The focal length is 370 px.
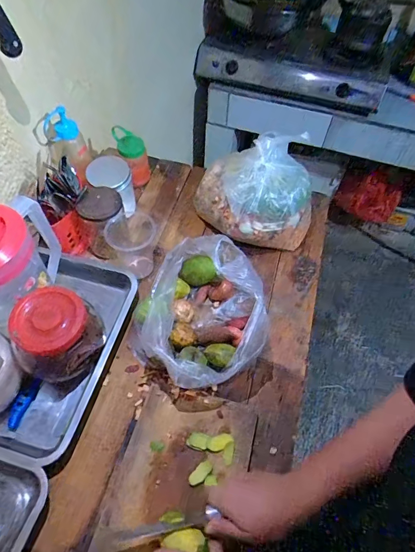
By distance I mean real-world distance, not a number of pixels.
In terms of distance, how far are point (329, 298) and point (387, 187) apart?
0.60 meters

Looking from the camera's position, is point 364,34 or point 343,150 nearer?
point 364,34

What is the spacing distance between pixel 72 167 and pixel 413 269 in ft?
5.28

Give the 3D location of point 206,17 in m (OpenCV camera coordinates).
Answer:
(-0.004, -0.861, 1.229)

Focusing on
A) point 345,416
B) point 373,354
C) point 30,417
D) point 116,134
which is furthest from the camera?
point 373,354

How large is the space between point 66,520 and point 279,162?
0.67m

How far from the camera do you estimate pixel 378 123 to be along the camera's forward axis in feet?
4.56

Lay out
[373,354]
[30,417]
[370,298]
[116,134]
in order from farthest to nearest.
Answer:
[370,298], [373,354], [116,134], [30,417]

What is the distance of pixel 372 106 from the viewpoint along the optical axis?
4.457ft

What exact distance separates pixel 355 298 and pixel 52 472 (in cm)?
139.4

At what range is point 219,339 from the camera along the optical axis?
639 mm

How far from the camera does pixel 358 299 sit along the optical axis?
1613 millimetres

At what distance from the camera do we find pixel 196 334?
655 mm

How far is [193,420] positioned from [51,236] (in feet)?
1.26

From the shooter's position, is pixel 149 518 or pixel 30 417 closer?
pixel 149 518

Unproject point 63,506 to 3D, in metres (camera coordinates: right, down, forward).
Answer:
(-0.200, 0.321, 0.514)

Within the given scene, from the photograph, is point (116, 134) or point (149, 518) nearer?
point (149, 518)

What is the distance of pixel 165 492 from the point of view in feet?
1.71

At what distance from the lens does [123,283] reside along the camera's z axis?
711 millimetres

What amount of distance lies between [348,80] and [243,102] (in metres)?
0.38

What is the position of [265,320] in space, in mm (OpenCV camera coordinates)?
(89, 68, 568)

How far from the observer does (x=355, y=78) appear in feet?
4.35

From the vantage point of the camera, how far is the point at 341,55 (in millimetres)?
1407
